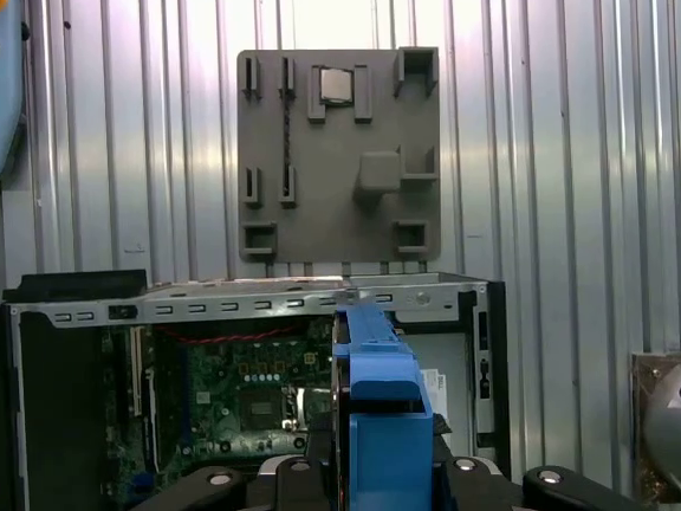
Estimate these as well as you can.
Between the point at (72,278) and the point at (574,299), the greater distance from the camera belongs to the point at (574,299).
The green motherboard @ (241,403) lies at roughly 47.2 cm from the camera.
As far as I can tell, the point at (440,189) is 49.1 cm from the camera.
The point at (263,480) and the green motherboard @ (241,403) are 38.1 cm apart.
Of the two, the point at (263,480) and the point at (77,58), the one nearest the camera is the point at (263,480).
The range from the camera to the point at (218,157) is 48.9 cm.
